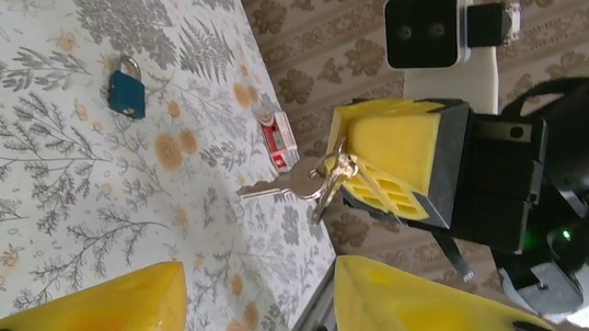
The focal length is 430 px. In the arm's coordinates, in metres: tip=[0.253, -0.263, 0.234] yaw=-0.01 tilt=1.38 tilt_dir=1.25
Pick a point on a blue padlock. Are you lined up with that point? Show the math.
Blue padlock: at (128, 93)
Spot straight below the gripper: below the picture
Offset right in the picture ≈ 0.084 m
Offset up in the picture ≈ 0.253 m
Picture right, in the arm's axes = (cos(yaw), sin(yaw)) = (cos(-0.01), sin(-0.01)) = (1.000, -0.010)
Picture up, in the arm's axes = (-sin(yaw), cos(yaw)) = (0.010, 1.000)
Move = offset right * picture right + offset up * picture up = 0.084 * (1.000, -0.010) + 0.253 * (0.010, 1.000) = (0.087, 0.252) m
New position = tip + move = (0.253, -0.263) + (0.087, 0.252) = (0.340, -0.011) m
Distance to move = sqrt(0.087^2 + 0.252^2) = 0.267 m
Lined up (within 0.02 m)? 0.267 >= 0.02, so no
